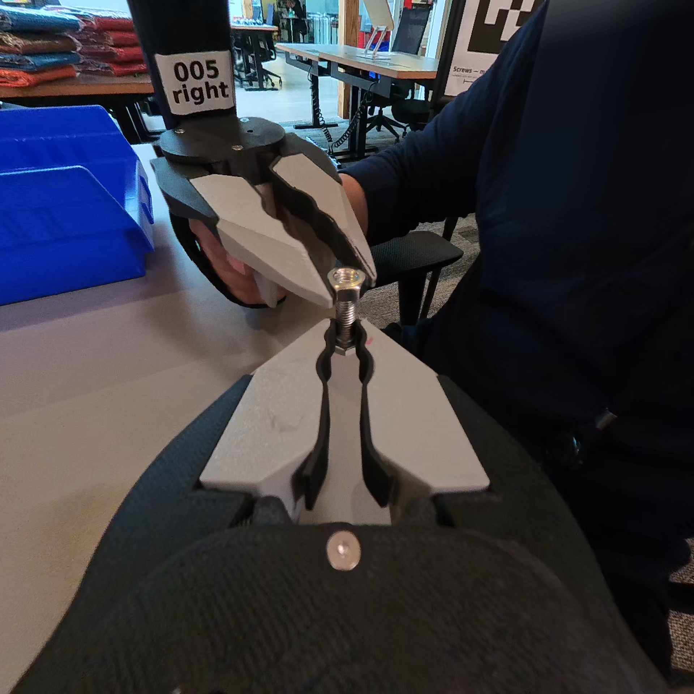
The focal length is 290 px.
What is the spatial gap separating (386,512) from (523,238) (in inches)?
9.49

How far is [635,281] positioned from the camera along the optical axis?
196 millimetres

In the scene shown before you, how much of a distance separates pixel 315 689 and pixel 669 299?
0.264 m

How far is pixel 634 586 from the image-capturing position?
26.6cm

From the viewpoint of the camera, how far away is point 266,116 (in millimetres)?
3732

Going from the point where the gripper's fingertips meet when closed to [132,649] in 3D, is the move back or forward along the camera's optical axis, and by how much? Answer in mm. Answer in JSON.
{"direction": "back", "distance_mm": 113}

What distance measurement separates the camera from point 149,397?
20.4 centimetres

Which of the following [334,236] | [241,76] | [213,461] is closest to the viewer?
[213,461]

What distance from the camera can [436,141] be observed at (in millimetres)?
320

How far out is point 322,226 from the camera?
0.477ft

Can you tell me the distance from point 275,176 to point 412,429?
150mm

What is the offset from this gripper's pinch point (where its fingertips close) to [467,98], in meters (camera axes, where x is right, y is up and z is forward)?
(0.124, 0.240, 0.146)

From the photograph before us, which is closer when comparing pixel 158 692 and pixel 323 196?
pixel 158 692

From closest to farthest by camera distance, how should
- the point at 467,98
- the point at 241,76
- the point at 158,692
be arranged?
the point at 158,692 < the point at 467,98 < the point at 241,76

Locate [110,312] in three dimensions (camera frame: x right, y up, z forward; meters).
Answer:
(-0.210, 0.031, 0.258)

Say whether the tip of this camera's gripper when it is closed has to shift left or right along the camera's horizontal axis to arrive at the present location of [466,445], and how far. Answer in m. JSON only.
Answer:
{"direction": "right", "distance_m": 0.030}

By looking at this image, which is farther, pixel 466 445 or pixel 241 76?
pixel 241 76

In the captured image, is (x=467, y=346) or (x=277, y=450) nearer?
(x=277, y=450)

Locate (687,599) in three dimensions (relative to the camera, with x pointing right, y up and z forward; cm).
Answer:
(39.6, -29.4, 33.9)

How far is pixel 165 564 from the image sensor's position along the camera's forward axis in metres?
0.048

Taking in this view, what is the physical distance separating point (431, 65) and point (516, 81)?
88.67 inches

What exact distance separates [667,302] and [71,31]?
77.53 inches

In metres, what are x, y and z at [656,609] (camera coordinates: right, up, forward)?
(0.284, -0.241, 0.267)

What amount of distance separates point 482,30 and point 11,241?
2.600 ft

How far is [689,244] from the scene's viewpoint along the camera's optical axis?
6.91 inches

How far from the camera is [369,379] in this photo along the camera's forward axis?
10.1cm

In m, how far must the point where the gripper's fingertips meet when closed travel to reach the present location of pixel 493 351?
0.190
